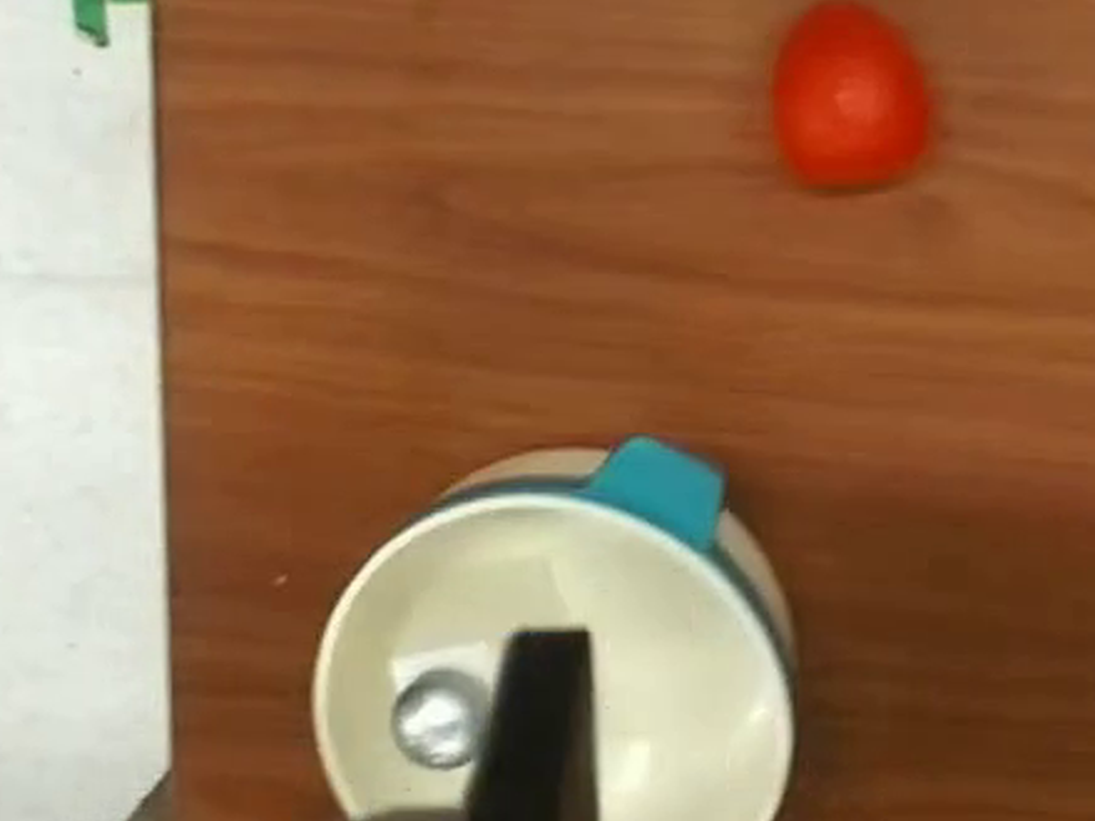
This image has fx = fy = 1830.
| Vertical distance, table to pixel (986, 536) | 0.0 centimeters |
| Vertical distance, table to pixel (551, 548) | 6.0 centimeters |
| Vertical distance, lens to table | 48.5 centimeters |
